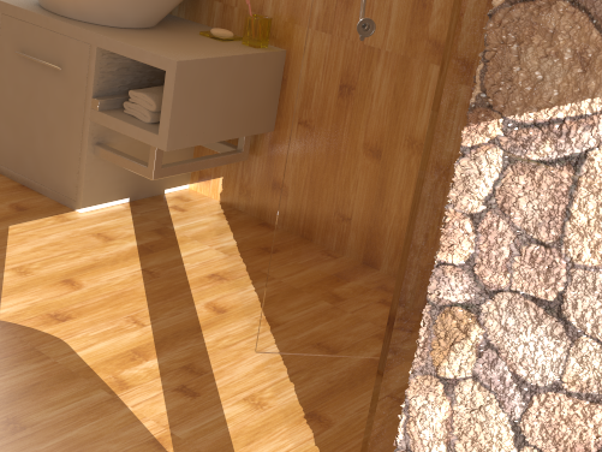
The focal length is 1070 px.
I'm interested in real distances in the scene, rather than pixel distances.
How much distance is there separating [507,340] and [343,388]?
971 millimetres

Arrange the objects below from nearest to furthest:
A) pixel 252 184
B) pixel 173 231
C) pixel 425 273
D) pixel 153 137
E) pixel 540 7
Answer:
1. pixel 540 7
2. pixel 425 273
3. pixel 153 137
4. pixel 173 231
5. pixel 252 184

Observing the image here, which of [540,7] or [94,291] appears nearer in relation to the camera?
[540,7]

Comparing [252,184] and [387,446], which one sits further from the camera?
[252,184]

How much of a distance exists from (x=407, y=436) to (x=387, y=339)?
6.5 inches

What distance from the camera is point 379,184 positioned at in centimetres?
248

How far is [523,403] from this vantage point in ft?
5.31

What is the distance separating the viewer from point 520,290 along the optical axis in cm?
158

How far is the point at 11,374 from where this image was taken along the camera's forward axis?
2347 millimetres

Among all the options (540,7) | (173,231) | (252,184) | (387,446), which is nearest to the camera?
(540,7)

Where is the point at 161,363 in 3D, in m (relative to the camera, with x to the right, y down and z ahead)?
(-0.33, 0.32, 2.51)

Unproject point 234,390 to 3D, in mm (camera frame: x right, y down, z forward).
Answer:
(-152, 376, 2447)

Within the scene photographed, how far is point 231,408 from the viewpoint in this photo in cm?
237

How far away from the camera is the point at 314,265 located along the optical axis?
2525mm

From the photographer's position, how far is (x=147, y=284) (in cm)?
290

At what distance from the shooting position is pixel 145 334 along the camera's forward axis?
8.62ft

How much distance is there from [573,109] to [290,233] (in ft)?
3.58

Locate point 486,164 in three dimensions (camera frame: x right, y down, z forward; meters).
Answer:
(0.27, -0.09, 1.58)

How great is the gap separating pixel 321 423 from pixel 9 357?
72 centimetres

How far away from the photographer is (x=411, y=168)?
8.15 ft

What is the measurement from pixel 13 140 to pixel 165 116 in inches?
27.8

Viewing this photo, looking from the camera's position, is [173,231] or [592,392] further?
[173,231]

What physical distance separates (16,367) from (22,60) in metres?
1.31
